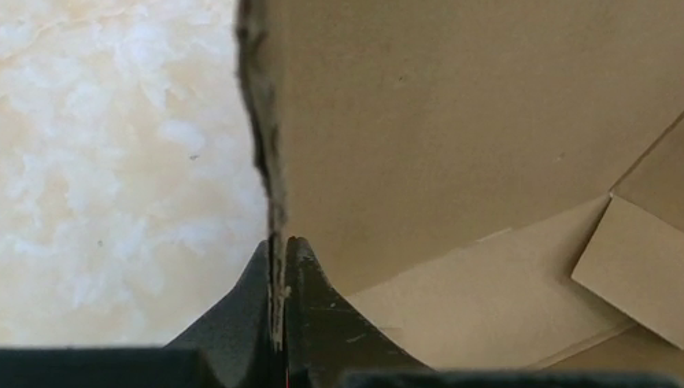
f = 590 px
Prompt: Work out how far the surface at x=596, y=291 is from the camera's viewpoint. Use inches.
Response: 11.3 inches.

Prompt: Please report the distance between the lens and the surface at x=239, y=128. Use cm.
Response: 31.4 centimetres.

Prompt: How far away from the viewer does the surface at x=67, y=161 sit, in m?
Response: 0.288 metres.

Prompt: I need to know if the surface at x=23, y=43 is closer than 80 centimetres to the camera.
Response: Yes.

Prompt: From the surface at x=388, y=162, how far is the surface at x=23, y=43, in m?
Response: 0.247 metres.

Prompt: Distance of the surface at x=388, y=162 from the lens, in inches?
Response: 7.2 inches.

